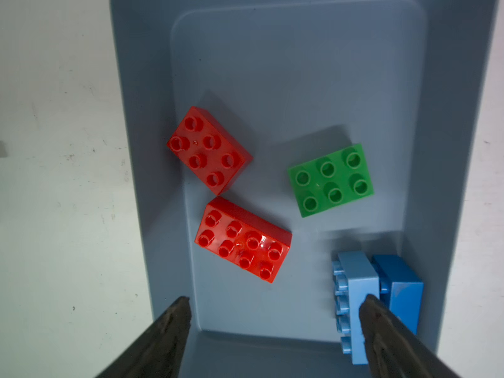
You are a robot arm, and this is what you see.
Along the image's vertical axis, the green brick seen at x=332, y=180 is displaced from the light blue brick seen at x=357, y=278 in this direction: up.
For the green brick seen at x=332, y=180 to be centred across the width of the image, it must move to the left.
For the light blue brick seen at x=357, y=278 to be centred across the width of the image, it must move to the left.
